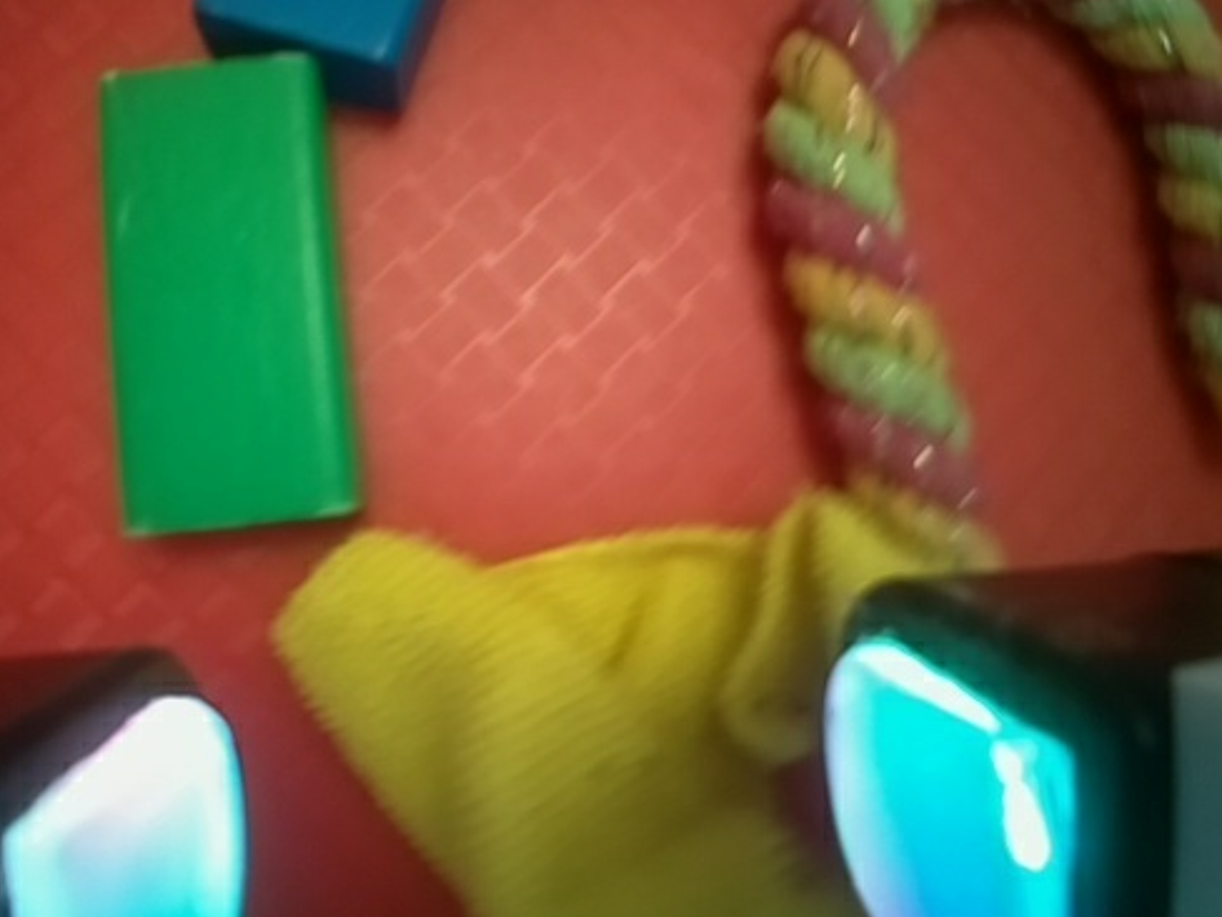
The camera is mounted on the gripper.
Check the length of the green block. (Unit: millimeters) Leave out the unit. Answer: 58
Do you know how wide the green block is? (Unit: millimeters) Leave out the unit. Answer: 28
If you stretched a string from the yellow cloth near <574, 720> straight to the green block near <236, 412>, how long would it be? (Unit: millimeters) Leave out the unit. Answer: 53
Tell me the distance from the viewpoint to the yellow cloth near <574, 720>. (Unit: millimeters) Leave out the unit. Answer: 91
